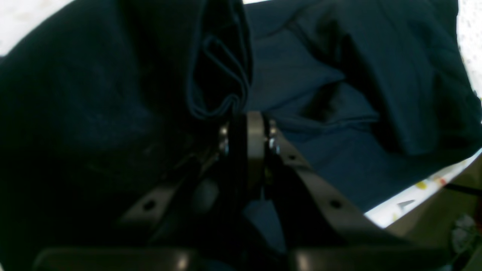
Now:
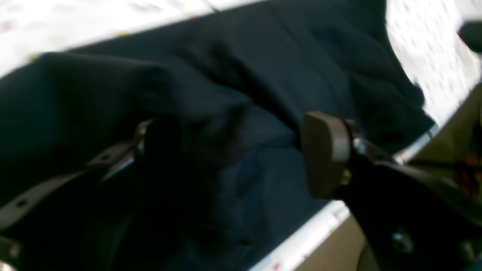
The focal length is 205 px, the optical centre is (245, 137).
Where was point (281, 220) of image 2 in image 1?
[351, 200]
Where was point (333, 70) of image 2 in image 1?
[422, 63]
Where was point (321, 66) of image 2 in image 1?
[412, 58]
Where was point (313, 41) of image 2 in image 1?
[408, 33]
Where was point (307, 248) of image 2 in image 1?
hidden
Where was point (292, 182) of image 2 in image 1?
[365, 166]
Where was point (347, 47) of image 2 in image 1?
[434, 45]
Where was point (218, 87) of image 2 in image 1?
[319, 63]
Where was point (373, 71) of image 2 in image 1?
[454, 73]
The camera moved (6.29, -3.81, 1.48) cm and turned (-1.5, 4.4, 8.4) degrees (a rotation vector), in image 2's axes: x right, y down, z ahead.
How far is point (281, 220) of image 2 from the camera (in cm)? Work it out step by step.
In image 1: (351, 200)
Lens distortion: small
Without the rotation = (351, 200) rotated by (1.5, -4.4, -8.4) degrees = (338, 178)
Parallax in x = 338 - 281 = 57 px
Pixels from centre = 338 - 245 = 93 px
Depth = (focal length * move right - pixels from centre * move ahead) / parallax = (205 * 6.29 - 93 * 1.48) / 57 = (1289.45 - 137.64) / 57 = 1151.81 / 57 = 20.2 cm
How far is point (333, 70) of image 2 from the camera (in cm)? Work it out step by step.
In image 1: (422, 63)
Lens distortion: small
Without the rotation = (422, 63) rotated by (1.5, -4.4, -8.4) degrees = (386, 39)
Parallax in x = 386 - 333 = 53 px
Pixels from centre = 386 - 245 = 141 px
Depth = (focal length * move right - pixels from centre * move ahead) / parallax = (205 * 6.29 - 141 * 1.48) / 53 = (1289.45 - 208.68) / 53 = 1080.77 / 53 = 20.4 cm
